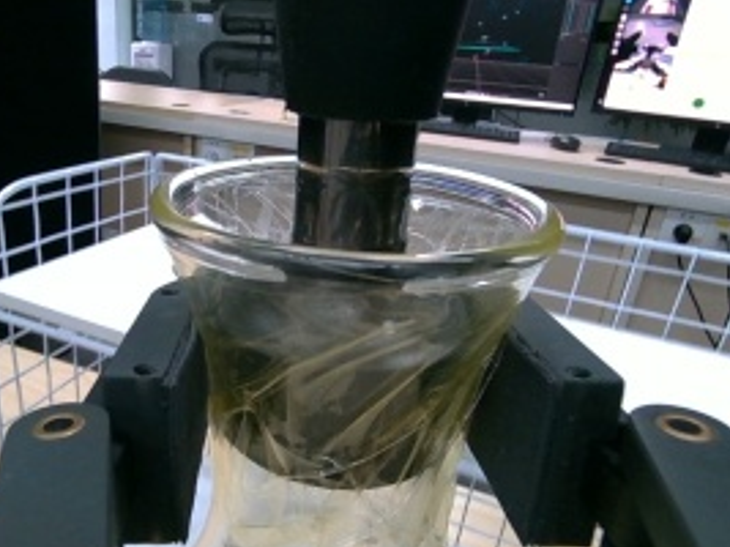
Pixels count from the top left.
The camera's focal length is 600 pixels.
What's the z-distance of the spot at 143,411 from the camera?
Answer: 6.9 cm
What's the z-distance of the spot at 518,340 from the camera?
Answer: 8.8 cm
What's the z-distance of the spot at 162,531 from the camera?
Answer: 7.5 cm
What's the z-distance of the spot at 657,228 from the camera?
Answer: 141.2 cm
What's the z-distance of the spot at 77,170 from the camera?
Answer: 33.4 cm
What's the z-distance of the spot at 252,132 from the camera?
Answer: 157.0 cm
